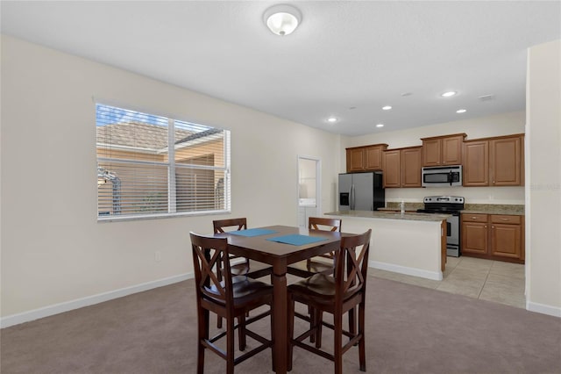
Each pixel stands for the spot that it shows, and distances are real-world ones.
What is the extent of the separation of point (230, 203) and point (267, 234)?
6.55 feet

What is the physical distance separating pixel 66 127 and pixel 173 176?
4.14ft

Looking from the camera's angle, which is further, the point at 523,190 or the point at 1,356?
the point at 523,190

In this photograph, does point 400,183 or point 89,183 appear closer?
point 89,183

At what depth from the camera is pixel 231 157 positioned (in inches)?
168

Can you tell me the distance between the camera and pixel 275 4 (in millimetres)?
2037

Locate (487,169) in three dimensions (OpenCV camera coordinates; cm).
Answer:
(386, -33, 497)

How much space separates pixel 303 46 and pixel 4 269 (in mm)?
3481

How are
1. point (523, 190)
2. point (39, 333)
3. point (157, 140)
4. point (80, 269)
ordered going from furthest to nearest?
point (523, 190) > point (157, 140) > point (80, 269) > point (39, 333)

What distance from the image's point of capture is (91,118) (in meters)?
2.93

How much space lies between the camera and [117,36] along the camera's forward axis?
246 cm

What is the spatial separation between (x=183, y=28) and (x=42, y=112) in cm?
166

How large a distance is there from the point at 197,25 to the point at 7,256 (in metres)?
2.71

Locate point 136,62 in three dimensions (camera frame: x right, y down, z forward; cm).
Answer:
(-160, -138, 296)

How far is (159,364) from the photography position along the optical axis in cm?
192

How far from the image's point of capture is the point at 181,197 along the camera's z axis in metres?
3.75

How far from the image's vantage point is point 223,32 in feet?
7.89

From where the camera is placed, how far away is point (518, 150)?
467 cm

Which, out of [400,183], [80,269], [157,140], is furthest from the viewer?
[400,183]

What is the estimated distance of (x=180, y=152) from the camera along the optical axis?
3740 mm

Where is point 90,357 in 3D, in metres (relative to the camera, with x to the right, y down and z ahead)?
(-1.42, 1.28, 2.00)

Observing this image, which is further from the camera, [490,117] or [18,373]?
[490,117]

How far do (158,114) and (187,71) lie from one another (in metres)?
0.71
